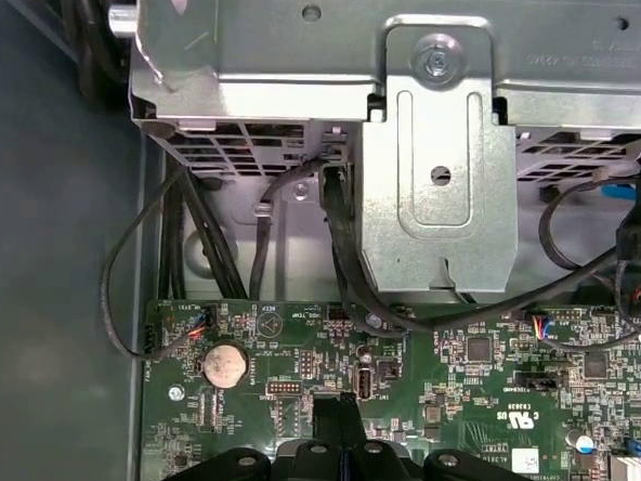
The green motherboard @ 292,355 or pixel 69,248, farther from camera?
the green motherboard @ 292,355
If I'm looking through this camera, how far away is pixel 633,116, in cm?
about 13.9 cm
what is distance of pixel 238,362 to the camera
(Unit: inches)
about 7.9 in
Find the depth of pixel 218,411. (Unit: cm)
about 20.5 cm
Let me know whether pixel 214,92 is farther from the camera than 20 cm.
no
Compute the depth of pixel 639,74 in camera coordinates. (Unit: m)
about 0.137 m
